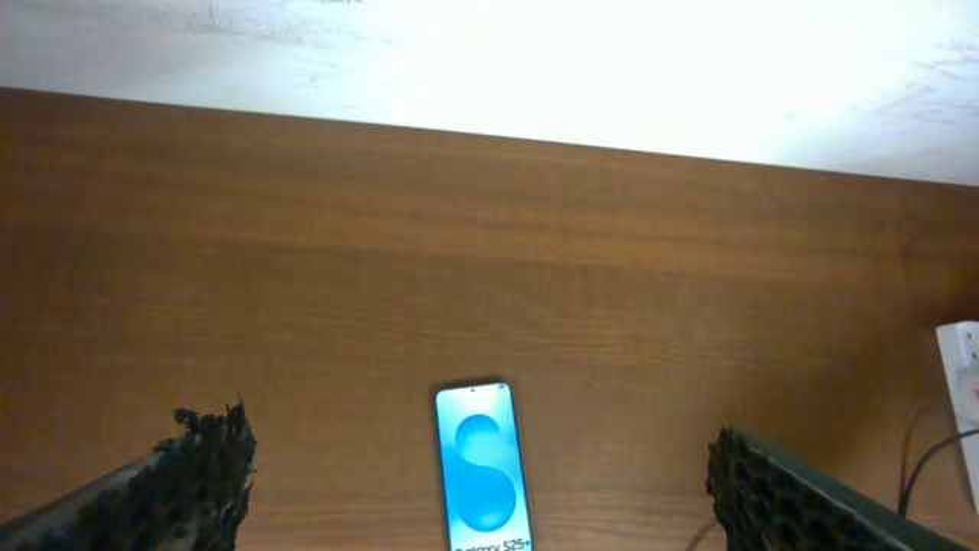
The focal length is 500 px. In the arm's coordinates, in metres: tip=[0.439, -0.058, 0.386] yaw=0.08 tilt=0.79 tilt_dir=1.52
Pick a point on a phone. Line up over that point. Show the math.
Phone: at (487, 511)
Spot straight below the gripper: (434, 446)
Gap right in the image ≈ 0.050 m
Gap up in the image ≈ -0.056 m
Image right, in the arm's axes = (cos(yaw), sin(yaw)) = (cos(0.08), sin(0.08)) = (0.997, 0.080)
Image up, in the arm's axes = (-sin(yaw), cos(yaw)) = (-0.080, 0.997)
Move = gap right · image right + gap up · image up = 0.050 · (0.997, 0.080) + (-0.056) · (-0.080, 0.997) = (0.054, -0.052) m
Goal = tip + move = (0.439, -0.058) + (0.054, -0.052) = (0.493, -0.110) m
Distance to move = √(0.054² + (-0.052)²) = 0.075 m
Lined up before moving (within 0.02 m)? 0.075 ≥ 0.02, so no
